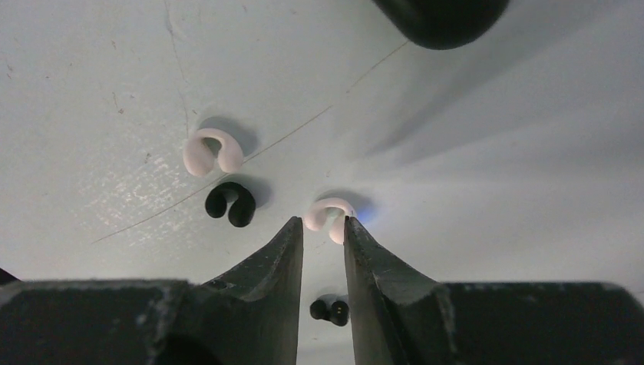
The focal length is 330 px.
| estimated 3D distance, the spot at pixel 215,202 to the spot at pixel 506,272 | 174 millimeters |
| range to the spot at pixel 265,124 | 155 millimeters |
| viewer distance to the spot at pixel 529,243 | 180 millimeters |
